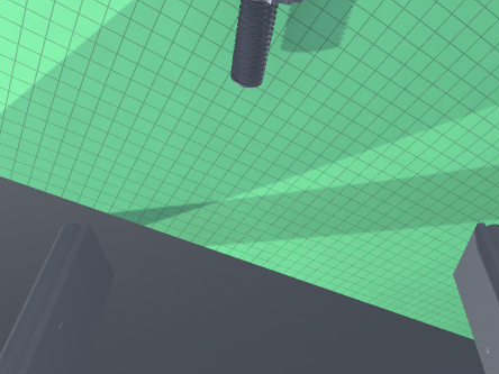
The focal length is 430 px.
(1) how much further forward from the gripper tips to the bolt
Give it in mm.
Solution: 150 mm.
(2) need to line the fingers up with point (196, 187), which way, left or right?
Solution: Left.
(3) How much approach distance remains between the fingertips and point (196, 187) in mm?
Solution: 188 mm.
